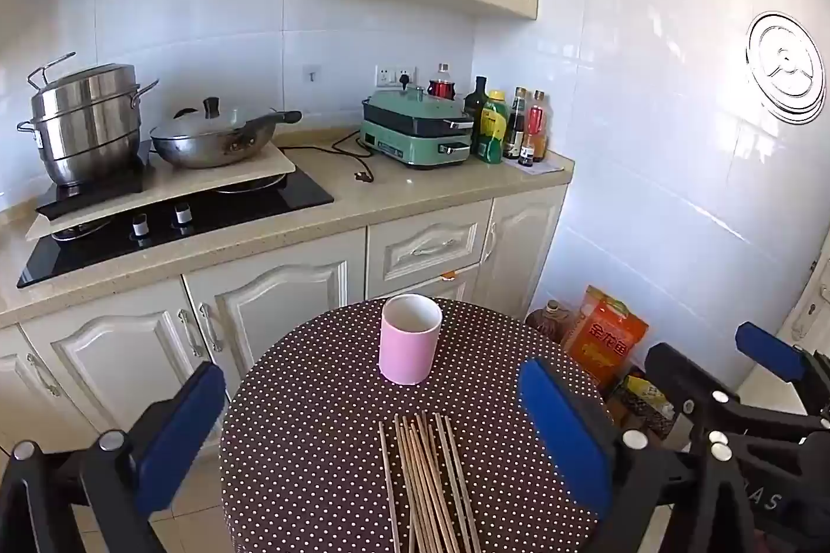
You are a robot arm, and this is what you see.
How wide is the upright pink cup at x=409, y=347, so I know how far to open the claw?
75 millimetres
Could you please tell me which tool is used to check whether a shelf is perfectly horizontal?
A spirit level.
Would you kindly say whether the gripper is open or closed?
It is open.
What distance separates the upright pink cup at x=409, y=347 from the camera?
455 millimetres
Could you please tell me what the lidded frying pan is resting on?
It is resting on a light-coloured board laid over the black stove.
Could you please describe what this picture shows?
A kitchen is seen from between black gripper fingers with blue pads, with a round dotted table holding a cup and sticks in front of a counter with cookware and bottles.
